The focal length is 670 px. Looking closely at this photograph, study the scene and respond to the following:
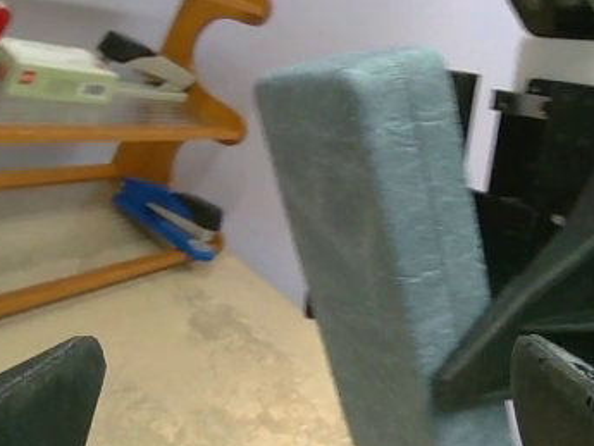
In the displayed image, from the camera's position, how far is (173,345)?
2.141ft

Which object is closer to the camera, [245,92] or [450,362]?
[450,362]

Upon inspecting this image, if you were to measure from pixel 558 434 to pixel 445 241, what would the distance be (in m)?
0.088

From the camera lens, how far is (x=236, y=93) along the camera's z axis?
89.6 centimetres

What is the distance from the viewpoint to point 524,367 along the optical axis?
136 mm

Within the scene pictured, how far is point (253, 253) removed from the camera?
2.971 feet

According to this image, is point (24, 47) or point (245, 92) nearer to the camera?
point (24, 47)

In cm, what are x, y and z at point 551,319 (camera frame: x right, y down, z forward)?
(8.3, 3.1, 21.3)

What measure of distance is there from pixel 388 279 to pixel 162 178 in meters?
0.681

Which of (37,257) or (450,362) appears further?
(37,257)

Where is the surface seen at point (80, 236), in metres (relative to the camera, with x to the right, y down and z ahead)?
(-0.231, 0.015, 0.732)

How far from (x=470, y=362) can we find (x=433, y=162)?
0.204 feet

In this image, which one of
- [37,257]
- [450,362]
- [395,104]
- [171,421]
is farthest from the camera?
[37,257]

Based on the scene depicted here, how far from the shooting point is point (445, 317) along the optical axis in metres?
0.202

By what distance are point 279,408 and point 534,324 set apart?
0.467 meters

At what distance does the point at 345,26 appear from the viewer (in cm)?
81.4

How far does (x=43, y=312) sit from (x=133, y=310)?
91mm

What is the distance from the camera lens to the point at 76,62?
2.058 feet

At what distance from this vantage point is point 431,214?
19.3 centimetres

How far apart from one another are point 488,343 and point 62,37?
26.96 inches

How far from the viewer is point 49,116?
582 millimetres

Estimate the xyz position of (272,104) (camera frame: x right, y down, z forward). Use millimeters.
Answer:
(-8, -38, 219)

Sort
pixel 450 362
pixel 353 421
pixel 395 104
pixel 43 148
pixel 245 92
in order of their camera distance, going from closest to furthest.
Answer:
1. pixel 395 104
2. pixel 450 362
3. pixel 353 421
4. pixel 43 148
5. pixel 245 92
